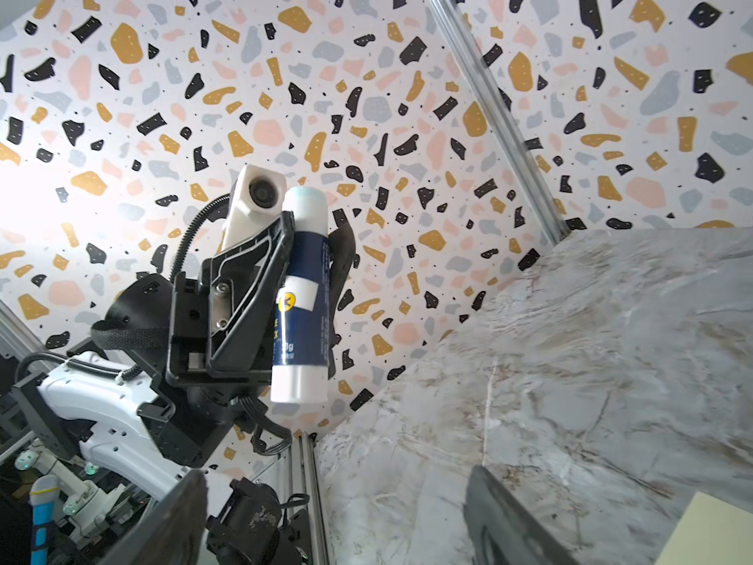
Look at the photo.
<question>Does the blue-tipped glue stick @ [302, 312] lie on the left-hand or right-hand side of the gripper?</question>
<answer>left</answer>
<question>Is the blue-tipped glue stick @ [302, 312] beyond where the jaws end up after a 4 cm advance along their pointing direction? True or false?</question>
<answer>true</answer>
